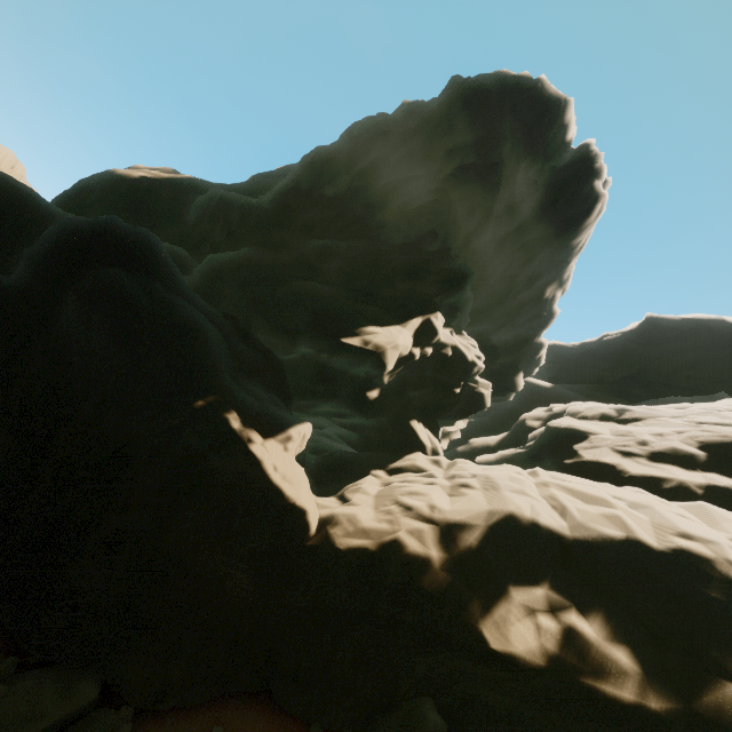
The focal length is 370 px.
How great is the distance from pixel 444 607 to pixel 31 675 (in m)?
8.57

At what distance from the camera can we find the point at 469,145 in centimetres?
1923

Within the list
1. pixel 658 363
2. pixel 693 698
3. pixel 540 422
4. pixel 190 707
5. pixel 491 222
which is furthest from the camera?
pixel 658 363

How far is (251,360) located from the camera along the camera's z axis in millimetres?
11797

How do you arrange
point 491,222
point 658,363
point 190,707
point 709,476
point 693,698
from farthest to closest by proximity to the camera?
1. point 658,363
2. point 491,222
3. point 709,476
4. point 190,707
5. point 693,698

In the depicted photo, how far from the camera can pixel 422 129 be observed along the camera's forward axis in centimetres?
1936

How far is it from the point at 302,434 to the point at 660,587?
357 inches

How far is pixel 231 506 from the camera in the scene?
29.0ft

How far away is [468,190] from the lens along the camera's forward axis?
19094 millimetres

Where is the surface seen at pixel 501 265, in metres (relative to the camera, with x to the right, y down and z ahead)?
(9.20, -6.79, 24.84)

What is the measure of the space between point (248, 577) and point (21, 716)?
4383 mm

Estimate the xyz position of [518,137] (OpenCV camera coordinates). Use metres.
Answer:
(9.01, -13.46, 21.59)

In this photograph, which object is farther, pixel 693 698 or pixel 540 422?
pixel 540 422

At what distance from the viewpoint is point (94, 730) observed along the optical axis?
7.00 meters

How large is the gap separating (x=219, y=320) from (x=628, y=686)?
40.7 feet

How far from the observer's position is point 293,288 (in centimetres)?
1297

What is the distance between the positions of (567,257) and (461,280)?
17.4 m

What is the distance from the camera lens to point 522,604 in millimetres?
7574

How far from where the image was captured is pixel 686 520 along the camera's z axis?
9.65 metres

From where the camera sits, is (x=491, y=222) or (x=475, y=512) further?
(x=491, y=222)

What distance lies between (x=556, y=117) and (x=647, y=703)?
1127 inches

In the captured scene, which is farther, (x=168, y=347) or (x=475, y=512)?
(x=475, y=512)

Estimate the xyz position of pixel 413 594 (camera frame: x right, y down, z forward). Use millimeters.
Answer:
(1003, 4819, 7730)
